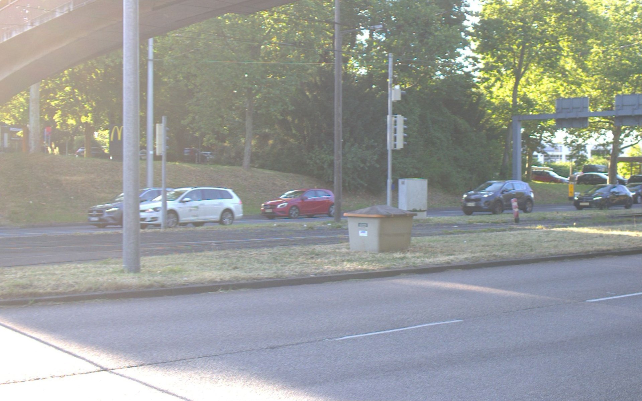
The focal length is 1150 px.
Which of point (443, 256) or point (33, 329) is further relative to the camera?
point (443, 256)

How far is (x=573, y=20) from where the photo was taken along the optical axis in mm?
79121

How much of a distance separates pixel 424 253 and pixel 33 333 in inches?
482

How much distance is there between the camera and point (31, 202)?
5372 centimetres

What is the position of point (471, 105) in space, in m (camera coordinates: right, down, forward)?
(10.60, -6.28, 79.44)

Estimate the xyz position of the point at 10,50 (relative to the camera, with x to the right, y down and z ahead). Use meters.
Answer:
(-10.95, -5.14, 40.70)

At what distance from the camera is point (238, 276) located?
52.8 feet

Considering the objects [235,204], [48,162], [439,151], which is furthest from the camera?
[439,151]

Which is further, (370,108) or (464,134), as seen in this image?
(464,134)

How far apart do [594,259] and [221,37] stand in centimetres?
4078

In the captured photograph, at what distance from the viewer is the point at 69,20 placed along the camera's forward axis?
34.8 meters

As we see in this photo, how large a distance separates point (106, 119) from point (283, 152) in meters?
14.8

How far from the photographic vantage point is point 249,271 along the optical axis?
16.9m

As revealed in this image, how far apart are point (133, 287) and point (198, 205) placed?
25596 mm

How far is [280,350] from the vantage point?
10.6 metres

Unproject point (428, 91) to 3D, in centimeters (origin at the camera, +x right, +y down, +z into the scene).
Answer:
(689, -657, 7177)

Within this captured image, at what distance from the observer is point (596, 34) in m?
79.9

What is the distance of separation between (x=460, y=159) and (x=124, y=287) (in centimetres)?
6354

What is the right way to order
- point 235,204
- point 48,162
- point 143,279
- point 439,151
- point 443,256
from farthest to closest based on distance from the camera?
1. point 439,151
2. point 48,162
3. point 235,204
4. point 443,256
5. point 143,279

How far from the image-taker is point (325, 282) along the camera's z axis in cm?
1690

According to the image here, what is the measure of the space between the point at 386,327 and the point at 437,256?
29.6 feet

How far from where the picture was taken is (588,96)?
7610cm

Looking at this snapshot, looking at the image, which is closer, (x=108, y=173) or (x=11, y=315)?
(x=11, y=315)
